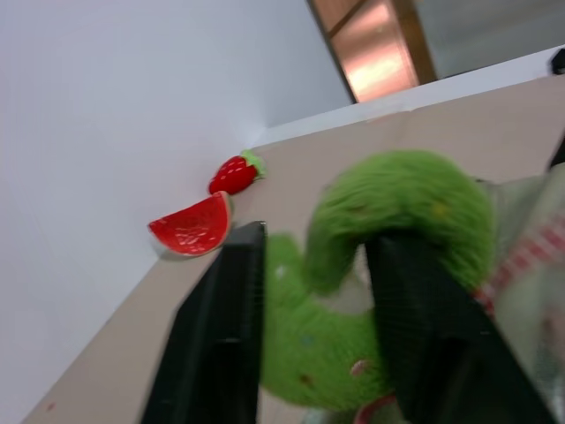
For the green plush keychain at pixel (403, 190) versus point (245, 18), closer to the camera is the green plush keychain at pixel (403, 190).
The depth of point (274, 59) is 90 centimeters.
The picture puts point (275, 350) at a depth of 9 centimeters.
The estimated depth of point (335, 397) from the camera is 8 centimeters.
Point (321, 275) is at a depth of 9 centimeters.
